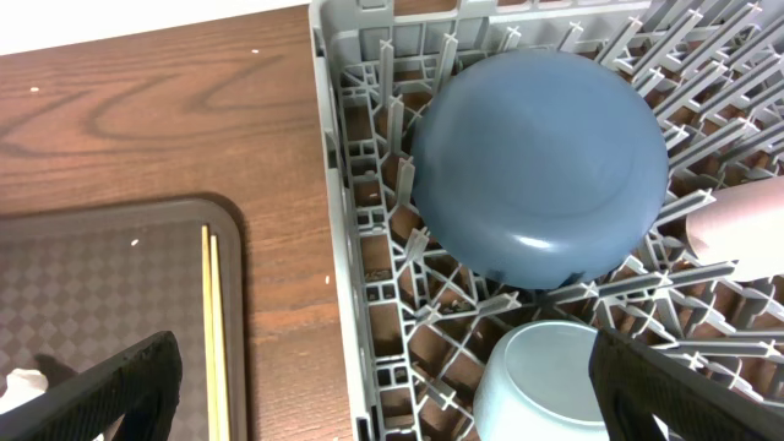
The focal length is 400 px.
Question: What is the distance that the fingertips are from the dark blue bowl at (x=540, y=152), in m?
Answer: 0.23 metres

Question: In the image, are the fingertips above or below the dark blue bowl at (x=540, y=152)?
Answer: below

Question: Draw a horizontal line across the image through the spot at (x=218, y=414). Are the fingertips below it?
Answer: no

